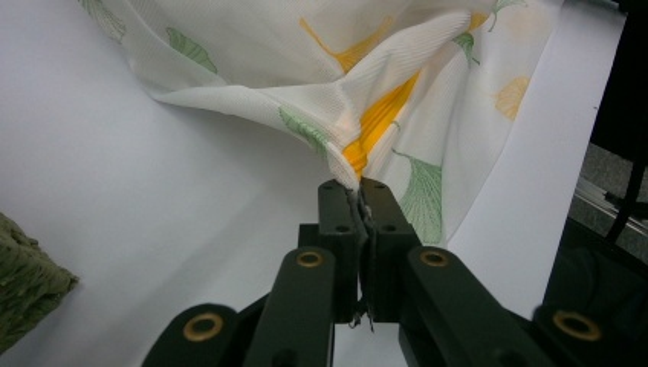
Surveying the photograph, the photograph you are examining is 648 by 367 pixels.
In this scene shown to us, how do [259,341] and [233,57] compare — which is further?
[233,57]

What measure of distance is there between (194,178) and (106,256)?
0.052m

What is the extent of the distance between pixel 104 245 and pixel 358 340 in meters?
0.116

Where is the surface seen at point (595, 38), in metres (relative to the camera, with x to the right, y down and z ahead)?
(0.280, -0.150, 0.340)

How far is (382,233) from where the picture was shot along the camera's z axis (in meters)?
0.079

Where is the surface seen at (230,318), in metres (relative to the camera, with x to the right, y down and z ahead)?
(-0.017, 0.024, 0.058)

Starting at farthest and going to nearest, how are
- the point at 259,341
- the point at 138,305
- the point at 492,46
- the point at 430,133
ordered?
the point at 492,46, the point at 430,133, the point at 138,305, the point at 259,341

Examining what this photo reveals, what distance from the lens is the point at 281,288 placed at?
0.206 feet

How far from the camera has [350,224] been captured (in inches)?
3.34

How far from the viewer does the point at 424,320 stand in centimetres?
6.2

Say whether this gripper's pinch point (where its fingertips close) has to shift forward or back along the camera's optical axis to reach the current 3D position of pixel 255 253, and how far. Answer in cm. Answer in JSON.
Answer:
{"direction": "forward", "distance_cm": 4.0}

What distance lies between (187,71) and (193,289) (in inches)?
4.41

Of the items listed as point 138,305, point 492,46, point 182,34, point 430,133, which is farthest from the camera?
point 492,46

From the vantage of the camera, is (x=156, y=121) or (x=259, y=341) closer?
(x=259, y=341)

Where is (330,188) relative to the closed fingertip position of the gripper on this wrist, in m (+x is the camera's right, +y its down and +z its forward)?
(-0.007, -0.006, 0.002)

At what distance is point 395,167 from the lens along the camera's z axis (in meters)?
0.191

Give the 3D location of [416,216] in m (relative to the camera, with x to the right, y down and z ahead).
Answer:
(0.050, 0.017, 0.178)

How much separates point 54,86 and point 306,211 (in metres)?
0.157

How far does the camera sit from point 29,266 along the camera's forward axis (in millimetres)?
104

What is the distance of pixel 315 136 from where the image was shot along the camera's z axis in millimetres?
115

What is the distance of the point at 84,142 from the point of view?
167 millimetres

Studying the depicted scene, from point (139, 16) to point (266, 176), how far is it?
10.1 cm

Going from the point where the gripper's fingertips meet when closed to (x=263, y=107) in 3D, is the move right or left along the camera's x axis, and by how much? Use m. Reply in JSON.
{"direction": "left", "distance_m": 0.032}

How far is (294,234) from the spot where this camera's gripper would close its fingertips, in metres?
0.057

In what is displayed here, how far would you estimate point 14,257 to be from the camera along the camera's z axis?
3.84 inches

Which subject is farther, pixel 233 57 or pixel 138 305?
pixel 233 57

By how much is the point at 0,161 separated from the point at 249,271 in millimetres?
127
